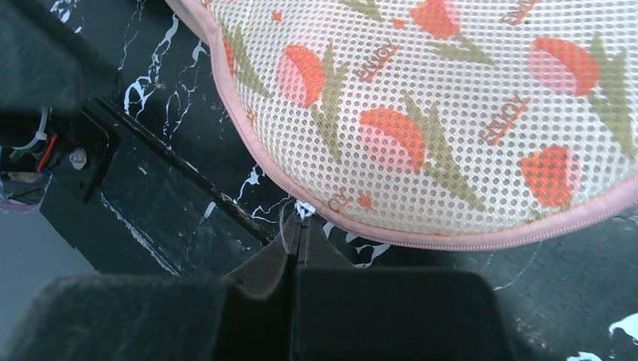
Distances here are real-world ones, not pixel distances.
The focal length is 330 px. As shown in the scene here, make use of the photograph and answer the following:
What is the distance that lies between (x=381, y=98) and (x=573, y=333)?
14.7 centimetres

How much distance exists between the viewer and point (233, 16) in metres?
0.163

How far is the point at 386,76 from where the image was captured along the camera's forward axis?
14.1 centimetres

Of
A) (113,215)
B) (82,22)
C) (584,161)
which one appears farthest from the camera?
(82,22)

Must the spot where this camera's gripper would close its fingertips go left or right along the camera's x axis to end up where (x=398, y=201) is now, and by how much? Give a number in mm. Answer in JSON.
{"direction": "right", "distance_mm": 39}

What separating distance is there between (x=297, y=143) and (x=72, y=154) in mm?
255

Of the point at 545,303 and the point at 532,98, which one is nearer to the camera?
the point at 532,98

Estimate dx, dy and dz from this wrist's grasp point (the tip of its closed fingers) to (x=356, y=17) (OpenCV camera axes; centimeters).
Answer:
(2.5, -9.6, 0.3)

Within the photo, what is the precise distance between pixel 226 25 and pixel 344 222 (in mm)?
115

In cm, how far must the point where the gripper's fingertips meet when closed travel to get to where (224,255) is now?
11.1

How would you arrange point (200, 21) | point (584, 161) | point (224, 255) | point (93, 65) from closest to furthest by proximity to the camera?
point (584, 161) < point (93, 65) < point (200, 21) < point (224, 255)

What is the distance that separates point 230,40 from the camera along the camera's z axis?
6.31 inches

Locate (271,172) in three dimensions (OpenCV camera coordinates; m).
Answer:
(-0.021, -0.005, 0.144)

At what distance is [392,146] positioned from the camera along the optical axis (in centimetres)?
13.0

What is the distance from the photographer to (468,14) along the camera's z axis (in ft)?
0.469

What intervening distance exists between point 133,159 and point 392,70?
23.1 cm

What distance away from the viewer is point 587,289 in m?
0.155

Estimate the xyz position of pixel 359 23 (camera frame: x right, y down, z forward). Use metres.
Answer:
(0.019, -0.075, 0.151)

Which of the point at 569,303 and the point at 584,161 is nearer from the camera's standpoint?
the point at 584,161

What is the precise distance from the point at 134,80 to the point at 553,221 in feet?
0.989

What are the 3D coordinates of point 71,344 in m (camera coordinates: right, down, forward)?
(-0.022, 0.014, 0.029)

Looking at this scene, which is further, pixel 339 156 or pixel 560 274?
pixel 560 274

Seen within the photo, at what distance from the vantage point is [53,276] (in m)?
0.305

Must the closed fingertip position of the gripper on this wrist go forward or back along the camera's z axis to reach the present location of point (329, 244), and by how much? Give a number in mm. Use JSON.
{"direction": "back", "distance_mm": 44}

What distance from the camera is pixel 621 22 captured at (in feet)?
0.391

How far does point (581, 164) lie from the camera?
11.4cm

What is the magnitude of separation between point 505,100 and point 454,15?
0.157 feet
